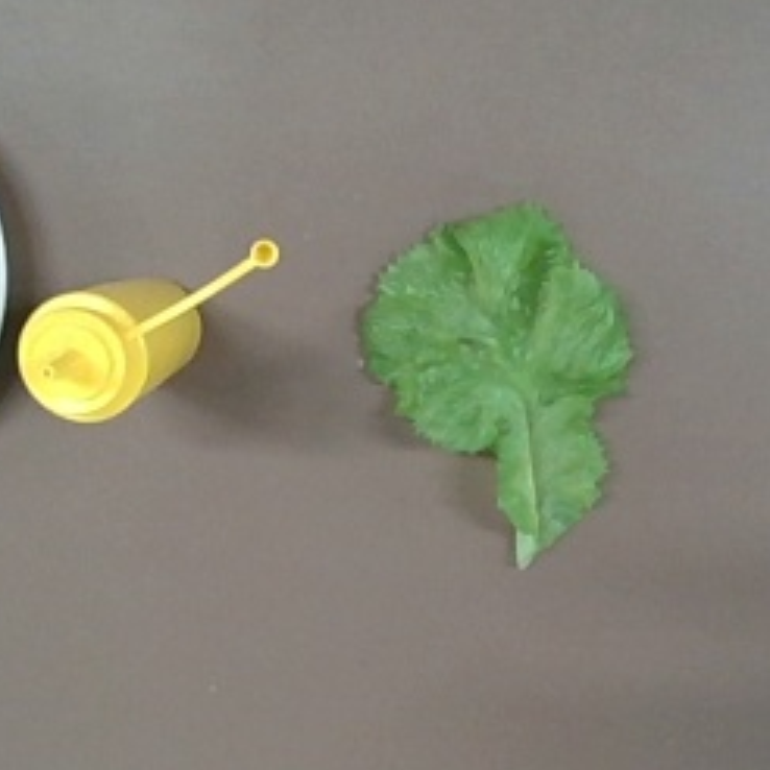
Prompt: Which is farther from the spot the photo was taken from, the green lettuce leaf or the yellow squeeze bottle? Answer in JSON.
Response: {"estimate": "green lettuce leaf"}

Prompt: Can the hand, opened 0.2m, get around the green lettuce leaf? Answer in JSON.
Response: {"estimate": true}

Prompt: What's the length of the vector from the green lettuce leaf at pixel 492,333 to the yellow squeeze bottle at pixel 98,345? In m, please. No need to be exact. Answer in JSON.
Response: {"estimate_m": 0.21}

